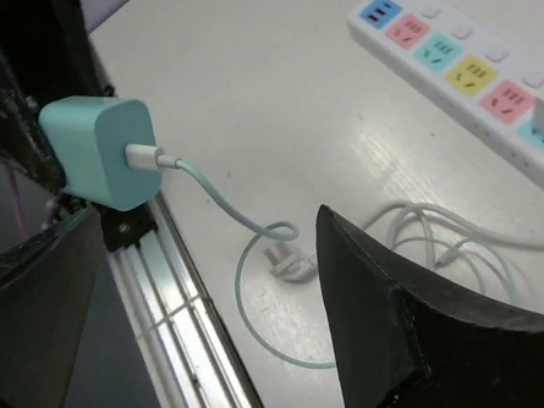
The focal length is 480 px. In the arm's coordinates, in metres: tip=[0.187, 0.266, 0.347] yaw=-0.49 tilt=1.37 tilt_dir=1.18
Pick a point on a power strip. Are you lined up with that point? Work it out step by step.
Power strip: at (478, 77)
Where the gripper would land if it went straight down: (396, 334)
Error right in the image ≈ 0.113 m
Error up in the image ≈ 0.217 m
Image right, in the arm's axes = (cos(yaw), sin(yaw)) = (cos(-0.49), sin(-0.49)) = (0.882, -0.471)
Image up, in the arm's axes = (-sin(yaw), cos(yaw)) = (0.471, 0.882)
Move = error right · image right + error up · image up = 0.113 · (0.882, -0.471) + 0.217 · (0.471, 0.882) = (0.202, 0.138) m
Goal = tip + move = (0.187, 0.266) + (0.202, 0.138) = (0.389, 0.404) m
Distance to move = √(0.202² + 0.138²) = 0.245 m
Lined up (within 0.02 m)? 0.245 ≥ 0.02, so no
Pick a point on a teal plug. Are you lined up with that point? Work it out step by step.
Teal plug: at (89, 130)
Where the gripper would land if it went straight down: (396, 334)
Error right in the image ≈ -0.046 m
Error up in the image ≈ 0.040 m
Image right, in the arm's axes = (cos(yaw), sin(yaw)) = (cos(-0.49), sin(-0.49)) = (0.882, -0.471)
Image up, in the arm's axes = (-sin(yaw), cos(yaw)) = (0.471, 0.882)
Move = error right · image right + error up · image up = -0.046 · (0.882, -0.471) + 0.040 · (0.471, 0.882) = (-0.022, 0.057) m
Goal = tip + move = (0.187, 0.266) + (-0.022, 0.057) = (0.165, 0.323) m
Distance to move = √((-0.022)² + 0.057²) = 0.061 m
Lined up (within 0.02 m)? 0.061 ≥ 0.02, so no
